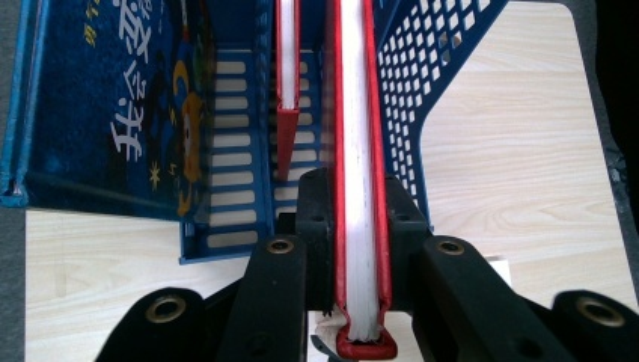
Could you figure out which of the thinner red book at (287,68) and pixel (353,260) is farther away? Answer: Probably the thinner red book at (287,68).
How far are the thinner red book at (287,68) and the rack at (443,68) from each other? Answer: About 19.6 cm, straight-line.
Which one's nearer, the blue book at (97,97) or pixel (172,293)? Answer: Pixel (172,293) is nearer the lens.
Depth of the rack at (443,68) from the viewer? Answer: I'd say 30.3 cm.
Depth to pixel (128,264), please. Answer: About 36.1 cm from the camera.
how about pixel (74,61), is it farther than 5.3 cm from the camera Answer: Yes.
